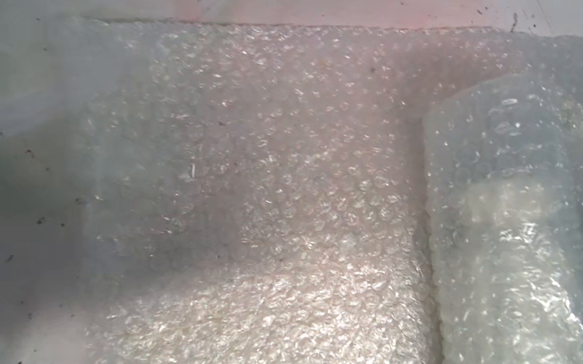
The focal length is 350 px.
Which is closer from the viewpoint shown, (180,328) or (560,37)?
(180,328)

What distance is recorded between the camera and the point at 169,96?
8.28 inches

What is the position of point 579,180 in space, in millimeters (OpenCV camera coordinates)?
(203, -1, 233)

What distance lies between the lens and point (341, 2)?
23.5 cm

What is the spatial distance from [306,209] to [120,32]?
0.137m

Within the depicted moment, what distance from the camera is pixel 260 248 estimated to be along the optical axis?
0.200m

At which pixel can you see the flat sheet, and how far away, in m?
(265,228), 0.202 m

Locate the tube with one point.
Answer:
[502, 212]

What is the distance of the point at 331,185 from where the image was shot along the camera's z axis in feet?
0.690

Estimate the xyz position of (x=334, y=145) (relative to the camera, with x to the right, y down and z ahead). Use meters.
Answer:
(0.027, -0.019, 0.215)

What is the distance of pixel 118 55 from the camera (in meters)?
0.212

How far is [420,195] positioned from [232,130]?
120 mm

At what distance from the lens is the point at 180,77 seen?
21.3cm

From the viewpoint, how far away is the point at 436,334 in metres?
0.202

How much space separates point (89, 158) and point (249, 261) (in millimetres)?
98

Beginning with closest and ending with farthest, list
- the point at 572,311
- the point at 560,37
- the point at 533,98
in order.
the point at 572,311, the point at 533,98, the point at 560,37

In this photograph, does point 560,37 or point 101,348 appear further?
point 560,37

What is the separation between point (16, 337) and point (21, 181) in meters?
0.073

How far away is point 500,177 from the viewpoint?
189 millimetres
